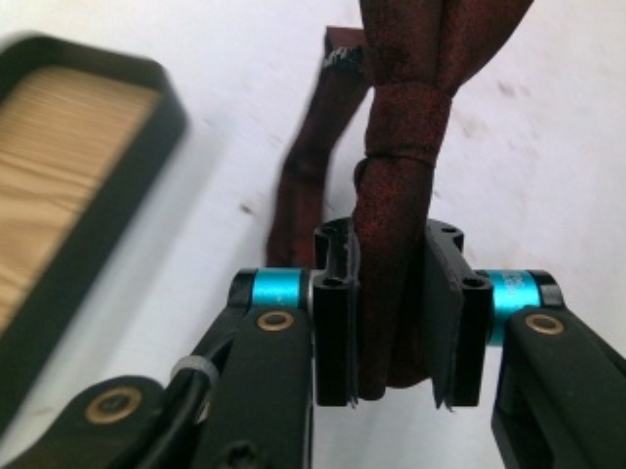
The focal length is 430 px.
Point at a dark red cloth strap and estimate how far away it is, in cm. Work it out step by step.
Position in the image: (411, 106)
Edge pixels: (371, 116), (444, 128)
Span in pixels = √((444 - 371)² + (128 - 116)²) = 74 px
True span ≈ 1.4 cm
Depth = focal length · true span / span in pixels = 430 · 1.4 / 74 = 8.1 cm
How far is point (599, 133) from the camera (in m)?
0.206
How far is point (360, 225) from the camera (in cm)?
8.5
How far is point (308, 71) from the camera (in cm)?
23.2
